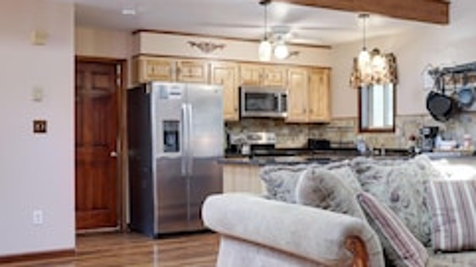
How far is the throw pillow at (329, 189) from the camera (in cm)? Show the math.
Edge pixels: (295, 197), (363, 213)
Real span ≈ 30.4 cm
Apparent span = √((363 − 295)² + (213 − 197)²) = 70 px
Focal length ≈ 540 px
Depth = focal length × real span ÷ apparent span = 540 × 30.4 ÷ 70 = 234.5 cm
